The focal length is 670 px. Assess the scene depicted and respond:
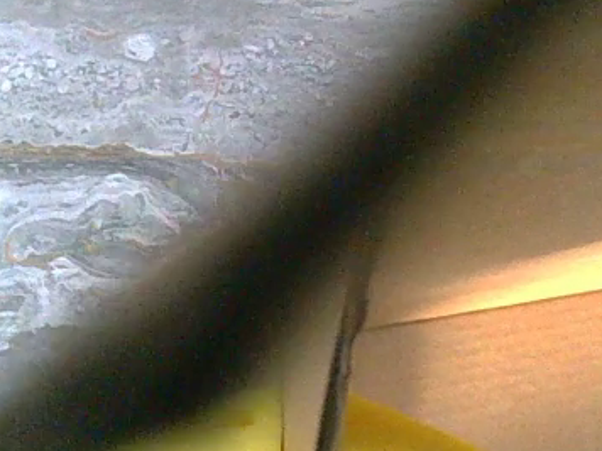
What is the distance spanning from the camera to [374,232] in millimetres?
221

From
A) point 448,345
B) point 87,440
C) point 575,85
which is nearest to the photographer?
point 87,440

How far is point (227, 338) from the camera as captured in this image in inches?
8.23

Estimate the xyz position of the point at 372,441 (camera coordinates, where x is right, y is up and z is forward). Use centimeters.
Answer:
(0.8, -2.4, 7.5)

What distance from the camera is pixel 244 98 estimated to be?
222mm

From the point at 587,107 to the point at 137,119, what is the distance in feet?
0.522

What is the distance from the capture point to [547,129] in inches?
9.28

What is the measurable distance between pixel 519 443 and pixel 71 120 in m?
0.177

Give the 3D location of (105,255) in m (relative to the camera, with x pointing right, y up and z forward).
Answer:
(-0.061, -0.009, 0.207)

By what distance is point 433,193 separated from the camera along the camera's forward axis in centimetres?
22.6

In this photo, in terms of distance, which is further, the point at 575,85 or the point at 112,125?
the point at 575,85

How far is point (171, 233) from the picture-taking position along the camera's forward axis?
0.693ft

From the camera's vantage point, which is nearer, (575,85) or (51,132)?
(51,132)

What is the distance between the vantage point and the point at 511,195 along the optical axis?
229mm

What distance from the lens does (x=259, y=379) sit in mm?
208

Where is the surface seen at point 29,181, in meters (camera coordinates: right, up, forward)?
(-0.086, 0.014, 0.206)

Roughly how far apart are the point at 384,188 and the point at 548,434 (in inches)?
3.72

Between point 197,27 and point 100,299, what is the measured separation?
3.79 inches

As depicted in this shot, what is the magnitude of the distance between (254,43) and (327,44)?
0.026 metres

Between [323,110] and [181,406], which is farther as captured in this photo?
[323,110]

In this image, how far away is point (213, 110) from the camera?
0.220 meters

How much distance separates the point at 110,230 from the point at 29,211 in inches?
1.02

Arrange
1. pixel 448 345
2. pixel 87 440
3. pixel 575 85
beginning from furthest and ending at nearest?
pixel 575 85, pixel 448 345, pixel 87 440
